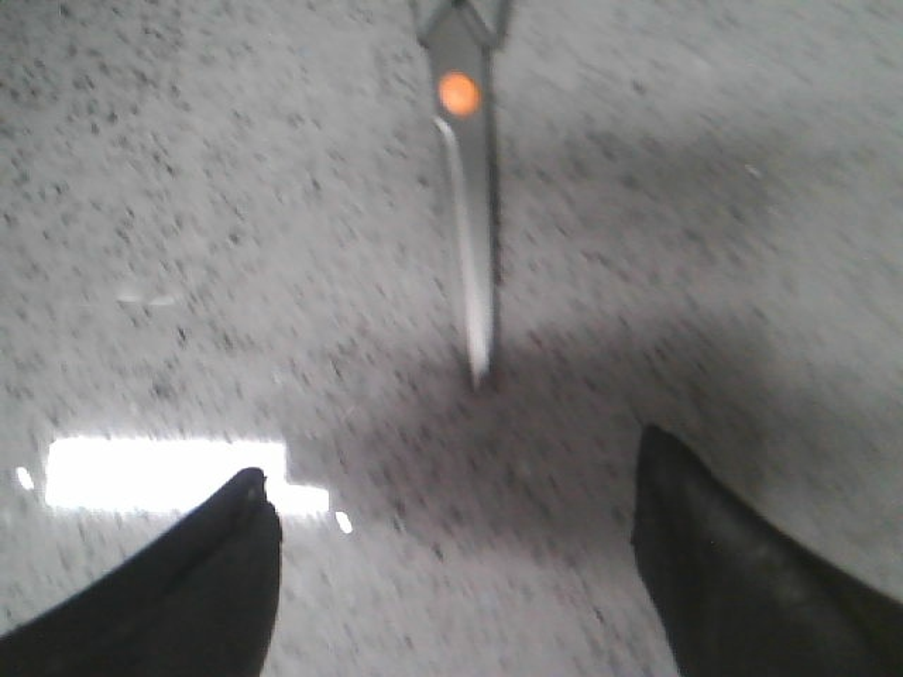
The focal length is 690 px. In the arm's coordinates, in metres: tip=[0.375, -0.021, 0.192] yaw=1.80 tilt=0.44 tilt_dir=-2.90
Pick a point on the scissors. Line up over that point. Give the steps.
Scissors: pixel (459, 31)
Going straight down, the gripper lands at: (464, 456)
Error right in the image ≈ 0.002 m
Error up in the image ≈ 0.120 m
Image right, in the arm's axes = (cos(yaw), sin(yaw)) = (cos(1.80), sin(1.80)) = (-0.227, 0.974)
Image up, in the arm's axes = (-sin(yaw), cos(yaw)) = (-0.974, -0.227)
Move = error right · image right + error up · image up = 0.002 · (-0.227, 0.974) + 0.120 · (-0.974, -0.227) = (-0.117, -0.025) m
Goal = tip + move = (0.375, -0.021) + (-0.117, -0.025) = (0.258, -0.046) m
Length of the move = √((-0.117)² + (-0.025)²) = 0.120 m
Lined up to begin with (within 0.02 m)? 0.120 ≥ 0.02, so no
